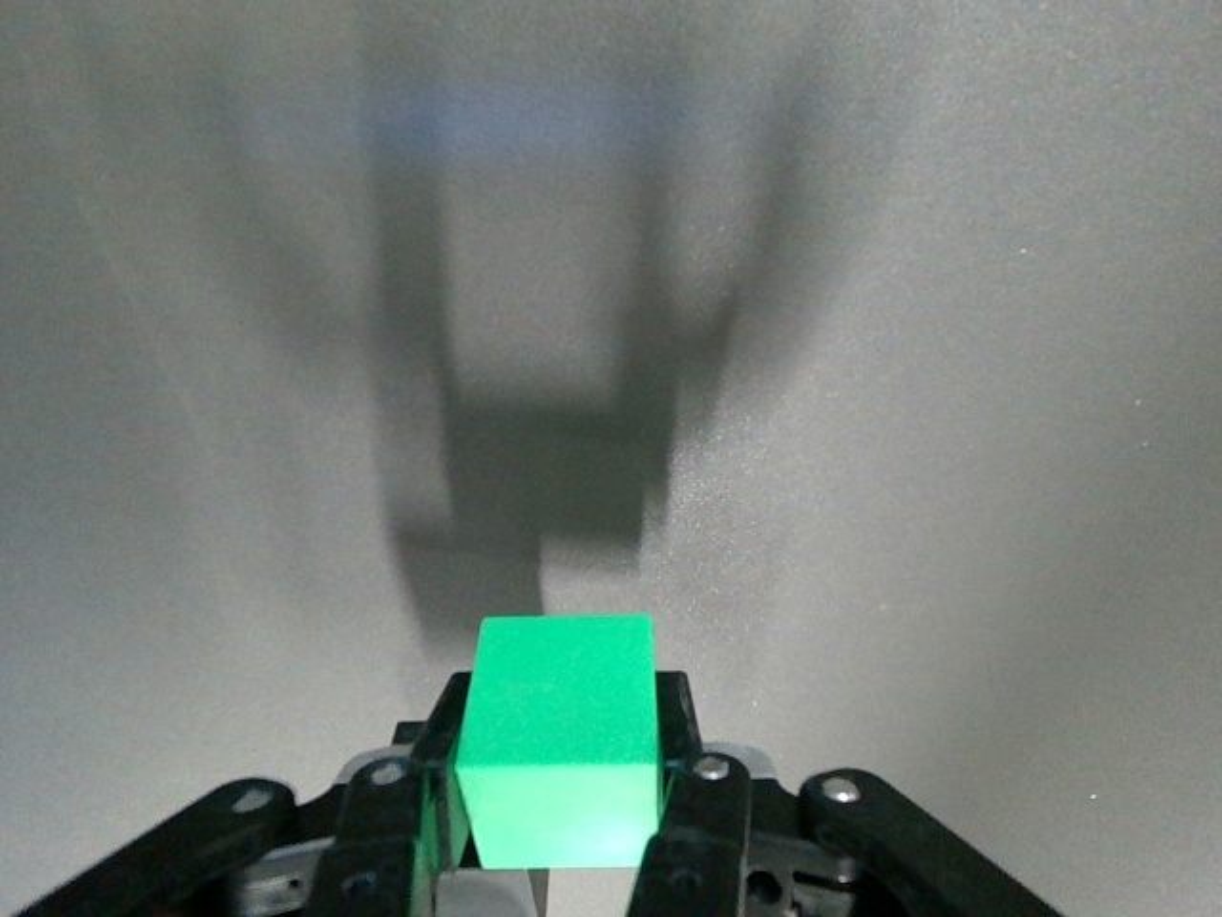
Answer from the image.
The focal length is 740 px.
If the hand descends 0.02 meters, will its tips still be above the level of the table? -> yes
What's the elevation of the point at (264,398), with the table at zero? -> 0.000 meters
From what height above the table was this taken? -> 0.140 meters
